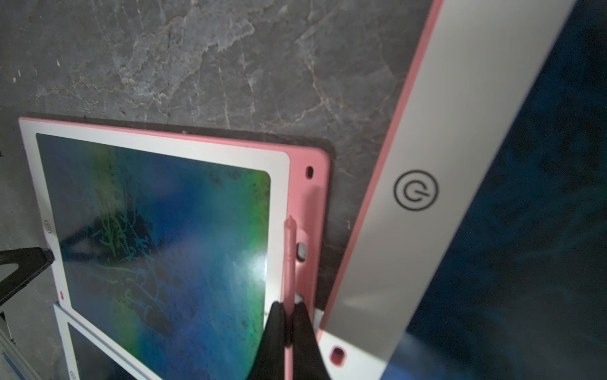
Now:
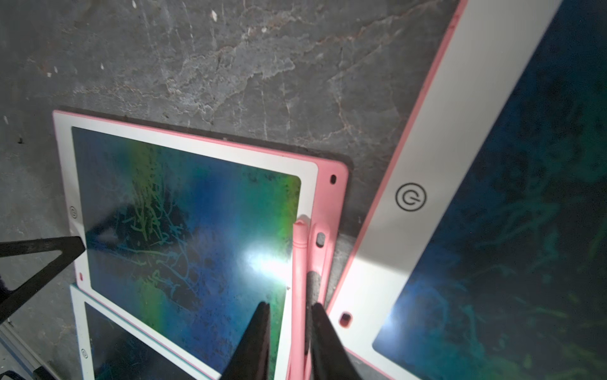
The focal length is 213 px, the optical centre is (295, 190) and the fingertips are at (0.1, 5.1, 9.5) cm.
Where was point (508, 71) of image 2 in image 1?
out of view
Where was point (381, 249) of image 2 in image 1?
[378, 263]
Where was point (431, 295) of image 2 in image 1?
[452, 329]
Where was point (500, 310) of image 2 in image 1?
[561, 355]
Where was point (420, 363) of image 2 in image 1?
out of view
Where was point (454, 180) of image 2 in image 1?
[479, 161]
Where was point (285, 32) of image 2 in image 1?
out of view
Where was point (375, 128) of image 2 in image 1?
[361, 99]
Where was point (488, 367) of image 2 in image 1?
out of view
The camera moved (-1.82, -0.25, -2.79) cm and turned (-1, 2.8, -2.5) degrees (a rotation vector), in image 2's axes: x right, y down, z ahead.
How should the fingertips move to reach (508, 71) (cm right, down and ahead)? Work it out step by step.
Same point in image 1: out of view, so can't triangulate
Estimated depth: about 8.2 cm
Right of the camera: about 8.3 cm
Down from the camera: about -4.3 cm
From the fingertips = (right, down, depth) - fingertips = (8.3, -4.3, 8.2) - (0.1, 5.1, 9.5) = (8.2, -9.4, -1.3) cm
Would closing now pinch that exact spot? no
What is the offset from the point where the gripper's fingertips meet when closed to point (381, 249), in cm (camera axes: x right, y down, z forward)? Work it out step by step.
Same point in image 1: (378, 263)
Lens distortion: small
Corrected for the turn = (378, 263) rotated by (1, -2.8, 2.5) degrees = (363, 261)
Shift in x = 363 - 381 = -18 px
Pixels from centre = 363 - 295 = 68 px
Depth = (focal length * move right - pixels from centre * move ahead) / shift = (213 * (-1.82) - 68 * (-2.79)) / (-18) = (-387.66 - (-189.72)) / (-18) = -197.94 / (-18) = 11.0 cm
Right of the camera: about 4.5 cm
Down from the camera: about 2.8 cm
From the fingertips = (right, down, depth) - fingertips = (4.5, 2.8, 11.0) - (0.1, 5.1, 9.5) = (4.4, -2.3, 1.5) cm
Would closing now pinch that exact spot? no
